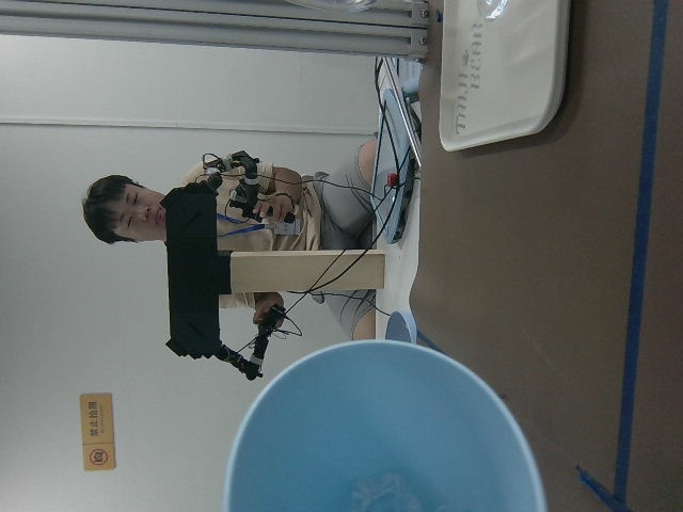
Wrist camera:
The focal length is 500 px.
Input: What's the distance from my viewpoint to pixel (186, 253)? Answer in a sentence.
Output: From the viewpoint of this photo, pixel (186, 253) is 47 inches away.
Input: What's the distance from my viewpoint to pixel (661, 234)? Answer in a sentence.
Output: From the viewpoint of this photo, pixel (661, 234) is 11 inches away.
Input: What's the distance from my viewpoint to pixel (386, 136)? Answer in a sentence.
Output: From the viewpoint of this photo, pixel (386, 136) is 44 inches away.
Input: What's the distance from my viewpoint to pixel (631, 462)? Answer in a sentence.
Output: From the viewpoint of this photo, pixel (631, 462) is 12 inches away.
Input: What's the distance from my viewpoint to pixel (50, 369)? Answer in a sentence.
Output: From the viewpoint of this photo, pixel (50, 369) is 91 inches away.
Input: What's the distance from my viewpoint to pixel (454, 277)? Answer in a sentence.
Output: From the viewpoint of this photo, pixel (454, 277) is 22 inches away.
